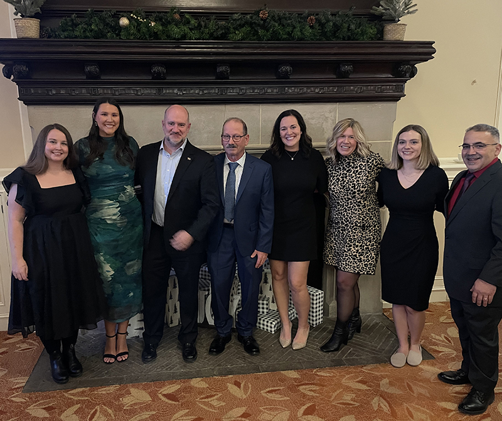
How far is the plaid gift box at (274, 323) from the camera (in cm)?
324.4
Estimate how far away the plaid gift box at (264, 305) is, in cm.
330.7
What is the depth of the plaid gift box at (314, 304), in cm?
329.1
